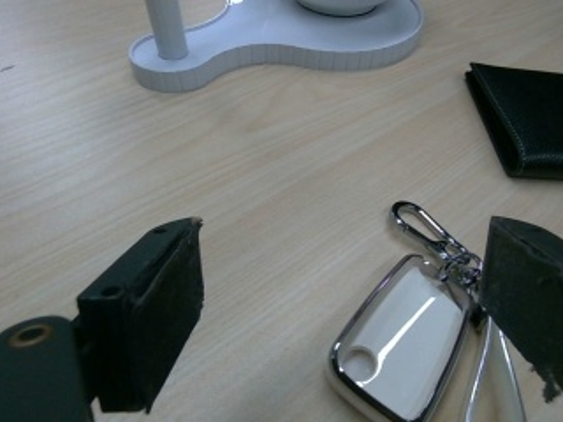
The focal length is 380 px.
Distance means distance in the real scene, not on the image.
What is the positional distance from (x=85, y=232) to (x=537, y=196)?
24.2 centimetres

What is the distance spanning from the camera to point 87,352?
0.066m

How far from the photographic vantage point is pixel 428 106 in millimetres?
261

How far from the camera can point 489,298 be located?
0.093m

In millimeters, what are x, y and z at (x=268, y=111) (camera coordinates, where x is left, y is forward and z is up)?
(8, 251, 65)

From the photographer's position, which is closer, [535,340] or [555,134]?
[535,340]

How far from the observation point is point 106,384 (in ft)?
0.228

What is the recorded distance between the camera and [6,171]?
0.212 m

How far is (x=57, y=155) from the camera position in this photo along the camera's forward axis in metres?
0.220

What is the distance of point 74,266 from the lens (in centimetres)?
17.6

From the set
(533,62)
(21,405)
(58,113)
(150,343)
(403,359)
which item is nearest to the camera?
(21,405)

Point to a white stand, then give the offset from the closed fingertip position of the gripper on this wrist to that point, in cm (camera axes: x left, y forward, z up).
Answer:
(275,41), offset (2.3, 16.9, 13.2)

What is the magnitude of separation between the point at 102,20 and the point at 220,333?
11.48 inches

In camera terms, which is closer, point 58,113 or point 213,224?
point 213,224

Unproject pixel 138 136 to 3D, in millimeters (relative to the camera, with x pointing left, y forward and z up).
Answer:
(84, 233, 44)

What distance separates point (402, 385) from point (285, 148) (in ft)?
0.472

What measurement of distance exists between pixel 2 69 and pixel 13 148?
88mm

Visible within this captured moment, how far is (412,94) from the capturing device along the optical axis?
27.0 centimetres
